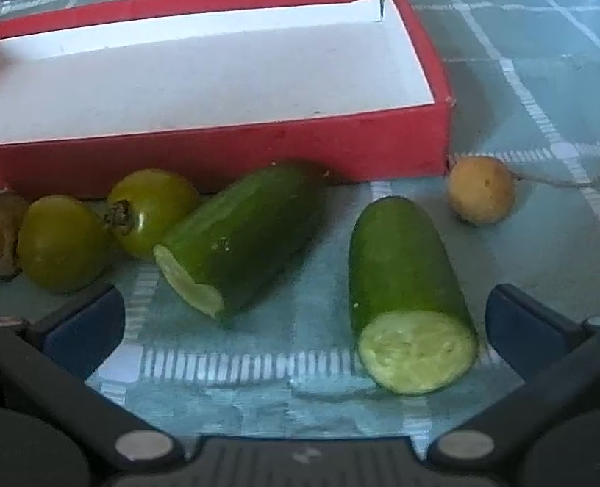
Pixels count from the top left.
What's the depth to the spot at (251, 77)? Roughly is fine. Reply in plain English.

Roughly 31 centimeters.

does the spot at (205, 278) sit closer to the lens than the spot at (232, 23) does
Yes or no?

yes

Estimate the distance between the camera and the spot at (209, 243). Roughly is fine. Reply in plain English.

Around 16 centimeters.

Please report the distance between the lens and the spot at (501, 261). Roughly is fine. Reply in plain English.

Around 19 centimeters.

please estimate depth for the spot at (134, 427)
Roughly is fine. Reply in plain English.

The depth is 6 centimeters.

the depth at the spot at (134, 195)? Roughly is fine. Reply in plain English.

Looks like 18 centimeters.

